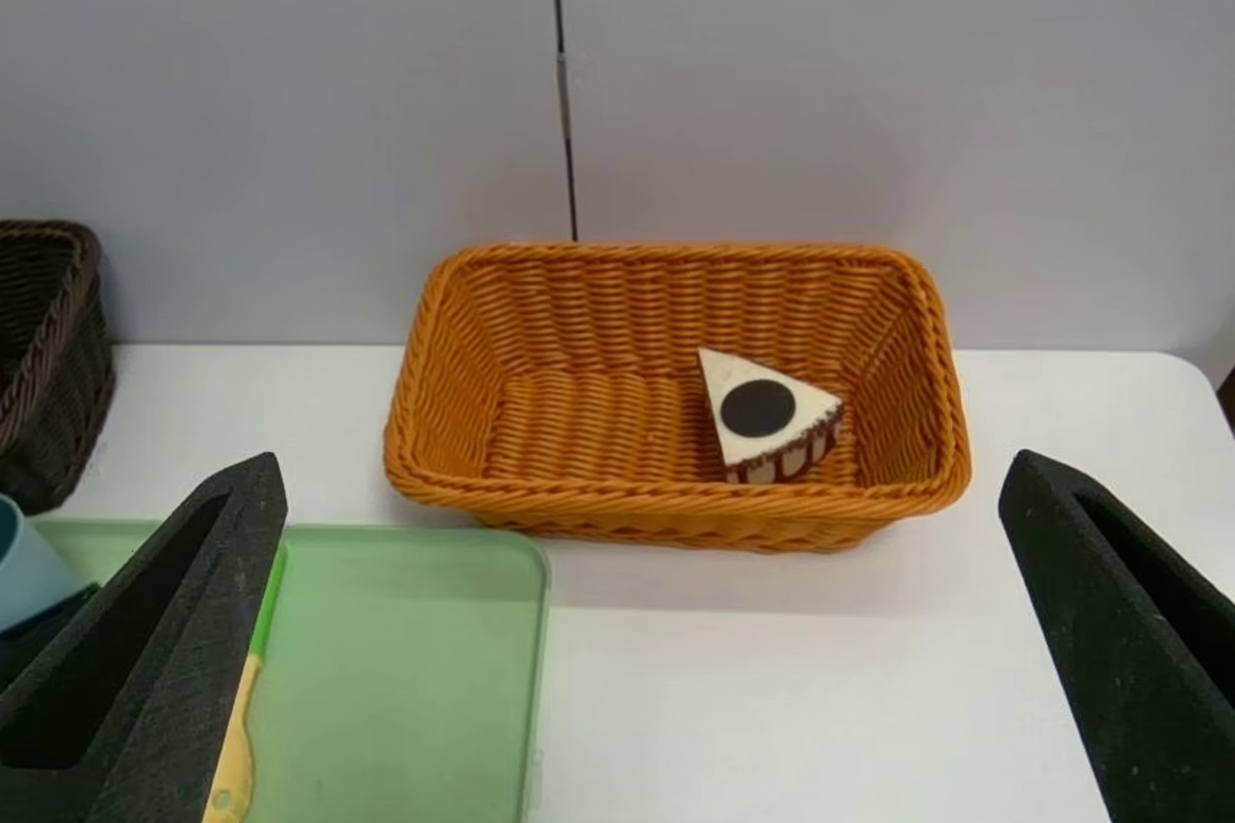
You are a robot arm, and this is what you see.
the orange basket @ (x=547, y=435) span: 11.7 inches
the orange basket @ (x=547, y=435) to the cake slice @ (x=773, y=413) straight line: 5.8 inches
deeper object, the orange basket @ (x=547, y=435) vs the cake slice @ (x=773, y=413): The orange basket
